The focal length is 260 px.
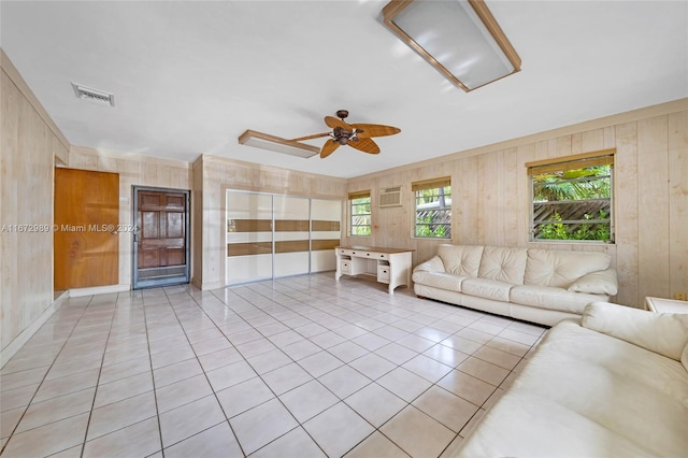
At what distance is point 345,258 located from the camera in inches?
222

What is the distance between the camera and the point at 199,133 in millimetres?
3703

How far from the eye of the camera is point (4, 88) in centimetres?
213

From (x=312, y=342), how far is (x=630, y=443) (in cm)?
221

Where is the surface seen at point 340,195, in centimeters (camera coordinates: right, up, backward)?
(-10, 89, -684)

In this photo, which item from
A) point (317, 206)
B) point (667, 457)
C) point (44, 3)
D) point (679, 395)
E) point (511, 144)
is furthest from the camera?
point (317, 206)

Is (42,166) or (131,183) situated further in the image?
(131,183)

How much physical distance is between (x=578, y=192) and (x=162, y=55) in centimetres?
493

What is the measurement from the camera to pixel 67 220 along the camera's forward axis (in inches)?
165

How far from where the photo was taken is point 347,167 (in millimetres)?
5637

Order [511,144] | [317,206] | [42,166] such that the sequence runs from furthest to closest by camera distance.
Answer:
[317,206], [511,144], [42,166]

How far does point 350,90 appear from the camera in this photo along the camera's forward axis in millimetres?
2520

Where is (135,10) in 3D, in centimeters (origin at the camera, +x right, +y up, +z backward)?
(-130, 137, -162)

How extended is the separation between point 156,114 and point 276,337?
295 centimetres

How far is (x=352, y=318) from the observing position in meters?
3.31

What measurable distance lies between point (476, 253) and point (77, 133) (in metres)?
6.16

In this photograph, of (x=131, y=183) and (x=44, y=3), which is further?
(x=131, y=183)

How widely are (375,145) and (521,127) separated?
2036mm

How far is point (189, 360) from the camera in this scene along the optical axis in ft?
7.47

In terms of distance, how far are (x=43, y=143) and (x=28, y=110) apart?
642 mm

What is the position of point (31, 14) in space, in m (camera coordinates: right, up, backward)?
(-1.99, 1.36, -1.65)

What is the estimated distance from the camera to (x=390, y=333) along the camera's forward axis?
2838 mm

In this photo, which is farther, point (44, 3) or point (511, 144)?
point (511, 144)
